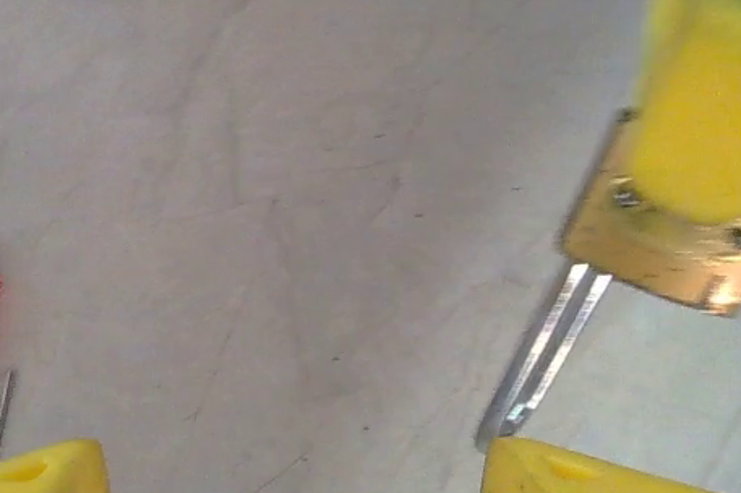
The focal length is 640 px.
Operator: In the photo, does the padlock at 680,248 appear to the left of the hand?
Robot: no
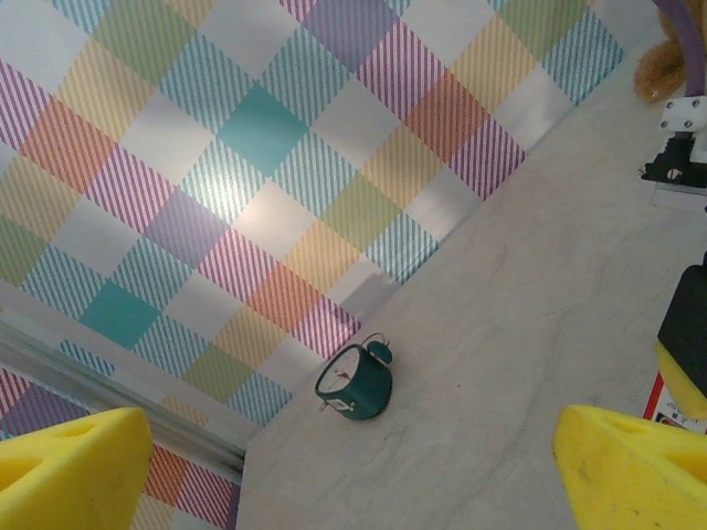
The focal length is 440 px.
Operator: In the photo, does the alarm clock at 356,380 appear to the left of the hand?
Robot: no
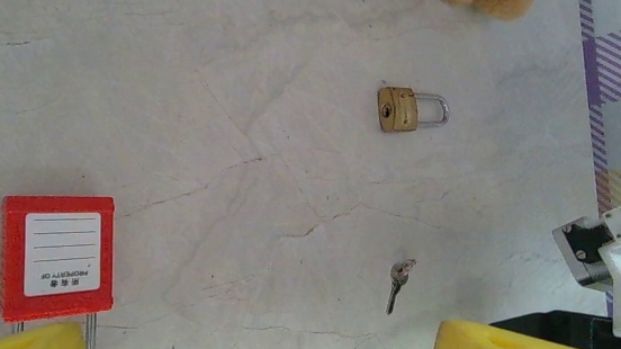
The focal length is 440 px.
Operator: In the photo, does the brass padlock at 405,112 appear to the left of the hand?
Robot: no
